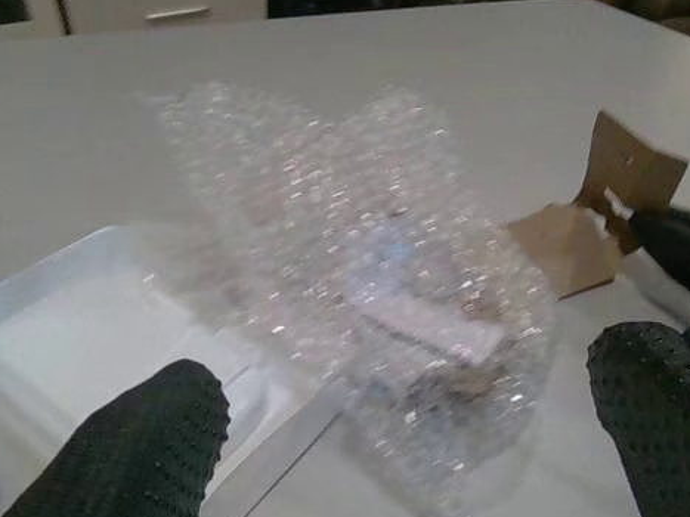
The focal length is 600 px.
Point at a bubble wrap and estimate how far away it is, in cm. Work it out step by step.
Pixel: (370, 265)
Opposite edges: (190, 89), (530, 409)
Size in pixels = √((530 - 190)² + (409 - 89)²) = 467 px
Actual size ≈ 19.6 cm
Distance = focal length × actual size / size in pixels = 600 × 19.6 / 467 = 25.2 cm
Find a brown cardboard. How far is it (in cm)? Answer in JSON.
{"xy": [631, 175], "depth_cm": 31.1}
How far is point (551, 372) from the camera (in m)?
0.27
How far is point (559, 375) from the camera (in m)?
0.27
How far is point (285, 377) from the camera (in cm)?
22.4
